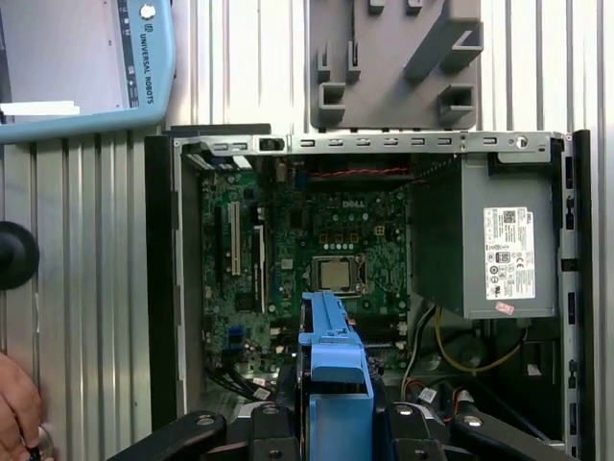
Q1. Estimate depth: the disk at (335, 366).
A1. approximately 12.8 centimetres

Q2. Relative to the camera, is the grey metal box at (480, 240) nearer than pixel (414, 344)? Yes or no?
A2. yes

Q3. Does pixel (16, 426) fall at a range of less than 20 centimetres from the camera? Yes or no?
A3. no

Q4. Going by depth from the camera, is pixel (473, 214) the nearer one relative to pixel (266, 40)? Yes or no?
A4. yes

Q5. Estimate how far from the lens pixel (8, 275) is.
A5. approximately 45.5 centimetres

